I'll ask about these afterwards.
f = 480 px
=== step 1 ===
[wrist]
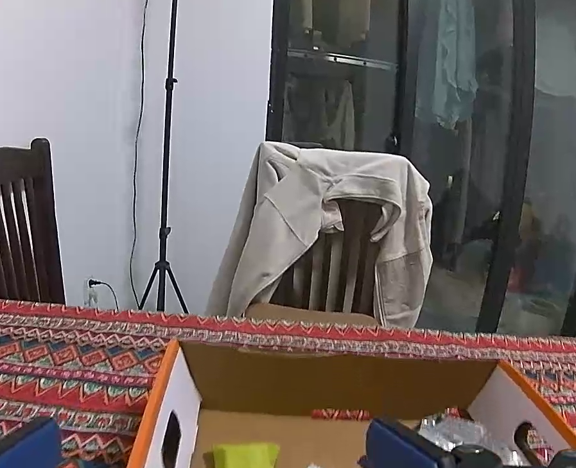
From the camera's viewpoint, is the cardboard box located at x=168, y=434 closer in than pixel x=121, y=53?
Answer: yes
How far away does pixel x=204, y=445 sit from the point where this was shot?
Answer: 14.6 inches
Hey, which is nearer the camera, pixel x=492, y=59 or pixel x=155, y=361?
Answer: pixel x=155, y=361
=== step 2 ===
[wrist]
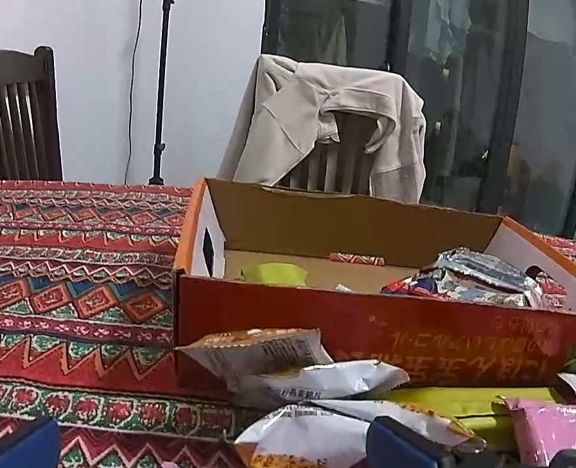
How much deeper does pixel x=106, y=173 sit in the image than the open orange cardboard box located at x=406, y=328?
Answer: 51.4 inches
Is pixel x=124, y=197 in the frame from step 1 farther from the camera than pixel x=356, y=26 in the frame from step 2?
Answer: no
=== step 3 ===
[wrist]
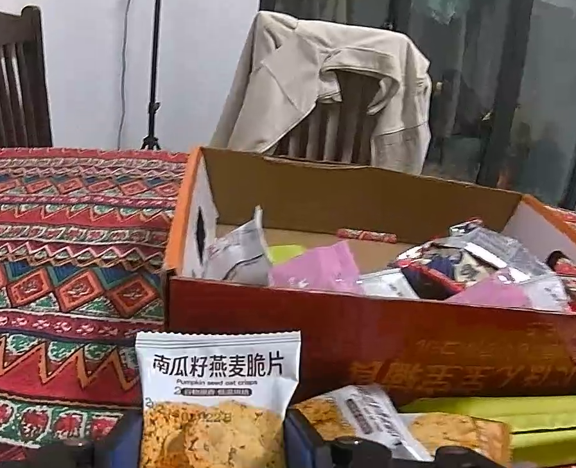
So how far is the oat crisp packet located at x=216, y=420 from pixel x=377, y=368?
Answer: 4.5 inches
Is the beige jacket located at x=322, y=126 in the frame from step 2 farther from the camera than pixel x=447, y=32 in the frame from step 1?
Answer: no
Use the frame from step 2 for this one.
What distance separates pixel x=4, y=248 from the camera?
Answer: 15.9 inches
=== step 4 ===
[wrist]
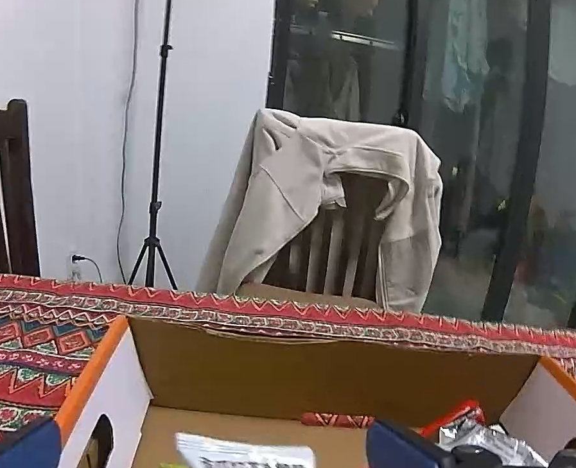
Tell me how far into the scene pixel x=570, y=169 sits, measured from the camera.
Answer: 80.6 inches
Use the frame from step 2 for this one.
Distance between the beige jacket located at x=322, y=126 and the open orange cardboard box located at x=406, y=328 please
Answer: 44.0 inches
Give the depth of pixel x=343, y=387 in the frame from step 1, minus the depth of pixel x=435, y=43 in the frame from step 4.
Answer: -66.8 inches
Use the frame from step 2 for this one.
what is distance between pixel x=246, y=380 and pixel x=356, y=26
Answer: 83.9 inches
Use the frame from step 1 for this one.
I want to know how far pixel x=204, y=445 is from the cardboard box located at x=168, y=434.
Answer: 2.8 inches
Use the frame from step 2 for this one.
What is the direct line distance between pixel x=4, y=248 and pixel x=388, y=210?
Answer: 14.9 inches
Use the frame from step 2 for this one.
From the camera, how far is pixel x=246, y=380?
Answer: 8.4 inches
